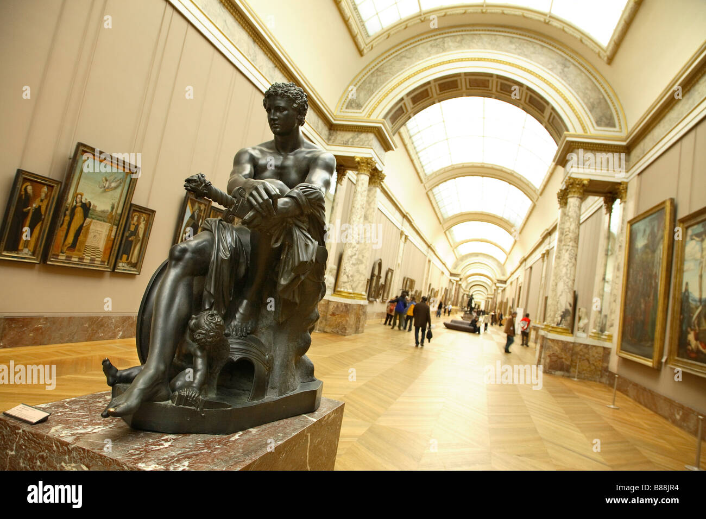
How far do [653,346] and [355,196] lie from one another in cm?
868

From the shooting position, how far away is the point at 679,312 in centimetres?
665

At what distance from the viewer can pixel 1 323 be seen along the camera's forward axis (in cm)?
471

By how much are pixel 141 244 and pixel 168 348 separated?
547cm

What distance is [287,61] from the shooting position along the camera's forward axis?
386 inches

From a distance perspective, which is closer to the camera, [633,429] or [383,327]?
[633,429]

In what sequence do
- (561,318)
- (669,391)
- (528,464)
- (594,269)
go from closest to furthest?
1. (528,464)
2. (669,391)
3. (561,318)
4. (594,269)

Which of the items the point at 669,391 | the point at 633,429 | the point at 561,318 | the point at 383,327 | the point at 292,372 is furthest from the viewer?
the point at 383,327

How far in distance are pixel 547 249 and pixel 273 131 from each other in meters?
22.0

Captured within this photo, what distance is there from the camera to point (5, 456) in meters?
1.67

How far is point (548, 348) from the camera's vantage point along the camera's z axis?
10.7 meters

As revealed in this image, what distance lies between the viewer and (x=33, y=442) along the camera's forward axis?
1.59 meters

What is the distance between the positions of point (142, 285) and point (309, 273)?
18.3 ft

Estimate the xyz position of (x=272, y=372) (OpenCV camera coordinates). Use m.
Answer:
(-0.47, 0.66, 2.27)

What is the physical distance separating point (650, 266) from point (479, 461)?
7297 mm

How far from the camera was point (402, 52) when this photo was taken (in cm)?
1338

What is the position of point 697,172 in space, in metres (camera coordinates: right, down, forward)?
(6.37, -1.60, 7.14)

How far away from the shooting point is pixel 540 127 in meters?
18.0

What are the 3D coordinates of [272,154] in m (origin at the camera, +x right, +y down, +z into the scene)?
(-0.57, -0.74, 2.72)

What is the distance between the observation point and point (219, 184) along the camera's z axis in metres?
8.12

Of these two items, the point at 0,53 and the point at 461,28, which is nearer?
the point at 0,53

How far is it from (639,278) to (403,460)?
8328 mm

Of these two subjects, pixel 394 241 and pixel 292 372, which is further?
pixel 394 241
